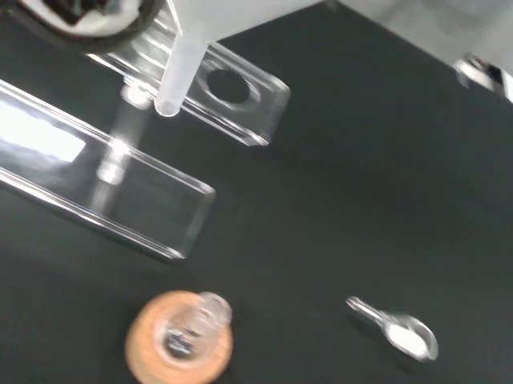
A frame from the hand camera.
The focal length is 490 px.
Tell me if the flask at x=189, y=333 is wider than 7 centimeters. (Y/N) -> N.
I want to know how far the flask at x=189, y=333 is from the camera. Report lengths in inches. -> 15.0 inches.
